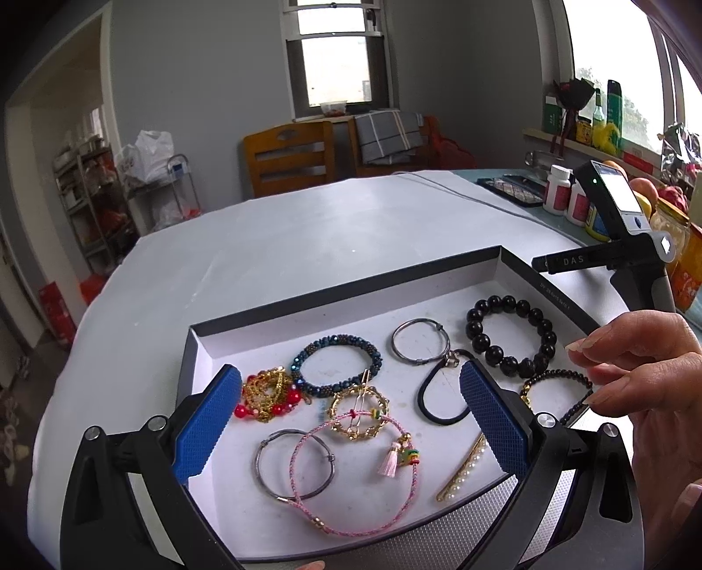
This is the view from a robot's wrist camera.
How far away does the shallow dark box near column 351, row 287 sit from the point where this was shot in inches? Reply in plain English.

Approximately 8.4 in.

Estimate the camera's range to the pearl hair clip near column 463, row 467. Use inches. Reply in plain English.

4.9 in from the camera.

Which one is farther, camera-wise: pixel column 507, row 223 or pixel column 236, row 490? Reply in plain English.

I think pixel column 507, row 223.

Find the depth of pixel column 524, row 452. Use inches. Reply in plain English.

It's roughly 2.1 in from the lens.

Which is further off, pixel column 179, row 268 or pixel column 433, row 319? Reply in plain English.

I think pixel column 179, row 268.

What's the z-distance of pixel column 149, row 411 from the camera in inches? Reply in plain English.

About 6.5 in.

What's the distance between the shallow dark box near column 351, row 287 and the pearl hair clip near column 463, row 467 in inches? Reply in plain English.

It comes to 6.0 in.

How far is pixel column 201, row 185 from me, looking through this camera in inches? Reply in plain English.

That's 43.1 in.

